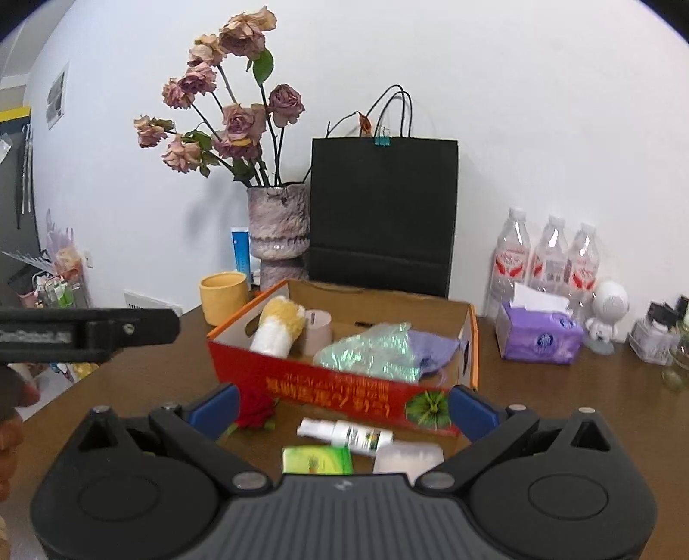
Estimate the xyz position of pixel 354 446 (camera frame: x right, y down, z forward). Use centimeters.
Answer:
(0.9, 13.4, 29.9)

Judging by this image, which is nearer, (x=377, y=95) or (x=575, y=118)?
(x=575, y=118)

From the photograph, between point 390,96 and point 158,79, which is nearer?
point 390,96

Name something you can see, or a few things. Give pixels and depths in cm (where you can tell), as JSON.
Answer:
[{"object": "iridescent bag", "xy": [370, 351], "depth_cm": 40.2}, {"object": "beige cup", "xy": [318, 332], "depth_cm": 45.9}, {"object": "yellow-and-white plush", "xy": [277, 325], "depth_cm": 40.9}, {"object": "lilac cloth", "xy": [432, 350]}, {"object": "white spray bottle", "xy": [345, 433], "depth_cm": 30.6}, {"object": "bench", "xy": [559, 396], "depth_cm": 37.4}]

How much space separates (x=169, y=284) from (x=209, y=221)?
339mm

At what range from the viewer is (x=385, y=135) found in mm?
551

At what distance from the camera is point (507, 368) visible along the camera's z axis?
0.44m

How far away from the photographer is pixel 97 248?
3.799 feet

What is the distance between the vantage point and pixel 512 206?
1.692 ft

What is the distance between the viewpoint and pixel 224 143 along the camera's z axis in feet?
1.49

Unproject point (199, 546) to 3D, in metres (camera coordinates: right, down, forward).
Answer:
(-0.022, 0.036, 0.036)

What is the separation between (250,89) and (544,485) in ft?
2.74

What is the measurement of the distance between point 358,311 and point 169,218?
0.72 meters

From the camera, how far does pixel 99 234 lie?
1.10m

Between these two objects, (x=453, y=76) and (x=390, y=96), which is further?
(x=390, y=96)

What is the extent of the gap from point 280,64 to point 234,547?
2.619 feet

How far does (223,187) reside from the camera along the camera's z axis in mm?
748

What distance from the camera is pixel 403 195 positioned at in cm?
47.8
